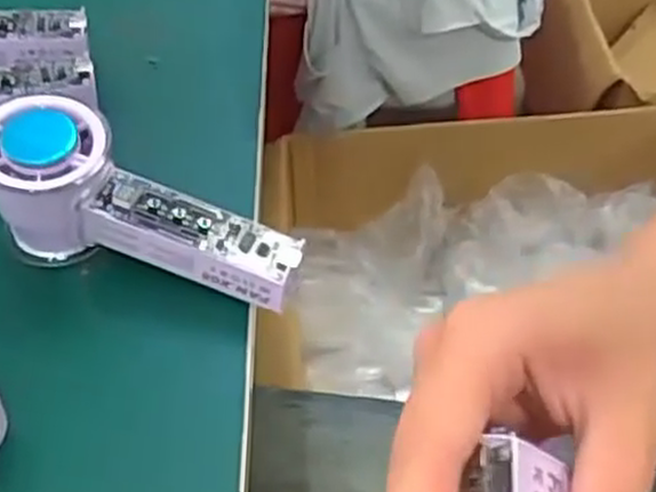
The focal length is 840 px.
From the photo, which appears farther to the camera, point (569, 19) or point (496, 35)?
point (569, 19)

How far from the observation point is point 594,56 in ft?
4.103

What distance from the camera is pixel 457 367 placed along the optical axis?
0.237 meters

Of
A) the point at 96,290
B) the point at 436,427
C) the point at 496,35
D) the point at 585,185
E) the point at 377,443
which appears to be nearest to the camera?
the point at 436,427

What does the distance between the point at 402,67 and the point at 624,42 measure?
67.2 centimetres

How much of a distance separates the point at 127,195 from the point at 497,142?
738 mm

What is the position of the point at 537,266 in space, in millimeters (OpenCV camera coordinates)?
(261, 25, 1062)

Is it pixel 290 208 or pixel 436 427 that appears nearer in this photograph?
pixel 436 427

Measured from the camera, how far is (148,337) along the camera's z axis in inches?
14.80

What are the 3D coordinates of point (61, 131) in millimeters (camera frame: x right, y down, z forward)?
(-115, -49, 359)

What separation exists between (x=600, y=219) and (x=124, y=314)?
2.620ft

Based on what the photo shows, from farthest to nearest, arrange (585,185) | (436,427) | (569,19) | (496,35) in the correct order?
(569,19) → (585,185) → (496,35) → (436,427)

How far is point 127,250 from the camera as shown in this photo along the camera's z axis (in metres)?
0.373

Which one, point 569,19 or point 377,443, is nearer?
point 377,443

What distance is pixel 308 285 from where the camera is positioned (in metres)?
1.082

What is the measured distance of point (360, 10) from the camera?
0.930 meters

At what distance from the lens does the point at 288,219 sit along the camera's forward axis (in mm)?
1074

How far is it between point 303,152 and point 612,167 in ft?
1.303

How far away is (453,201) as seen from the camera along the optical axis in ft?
3.543

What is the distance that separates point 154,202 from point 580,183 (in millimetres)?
826

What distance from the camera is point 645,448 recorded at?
23.9 centimetres

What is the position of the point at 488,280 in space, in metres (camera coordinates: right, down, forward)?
(0.199, 0.042, 1.056)

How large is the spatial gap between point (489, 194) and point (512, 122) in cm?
9.0
